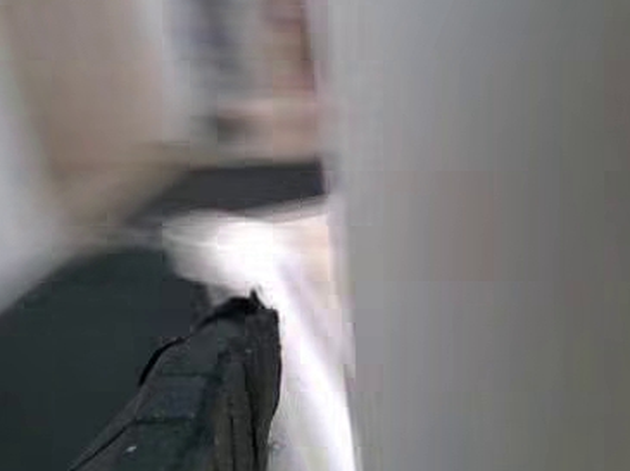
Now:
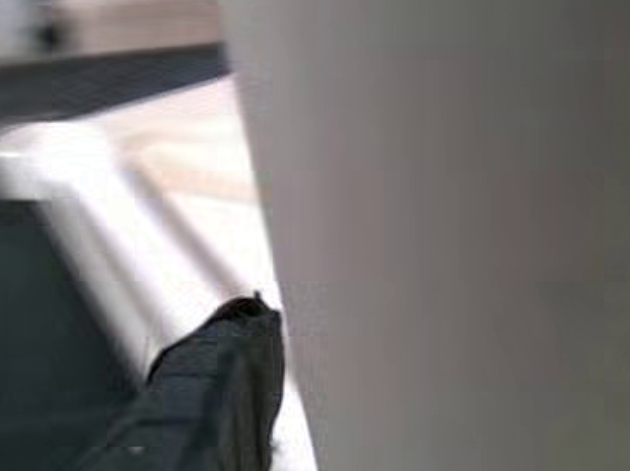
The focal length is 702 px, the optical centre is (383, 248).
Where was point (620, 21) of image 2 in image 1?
out of view
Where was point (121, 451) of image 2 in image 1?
on the gripper
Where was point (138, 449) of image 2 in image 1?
on the gripper
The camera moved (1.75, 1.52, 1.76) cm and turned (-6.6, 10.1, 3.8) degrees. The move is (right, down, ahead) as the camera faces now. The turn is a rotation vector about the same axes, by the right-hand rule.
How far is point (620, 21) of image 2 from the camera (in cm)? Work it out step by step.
In image 1: out of view, so can't triangulate
Depth ~ 3.9 cm
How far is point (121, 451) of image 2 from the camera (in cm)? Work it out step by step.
In image 1: it moves with the camera, so can't triangulate
Depth ~ 6.4 cm
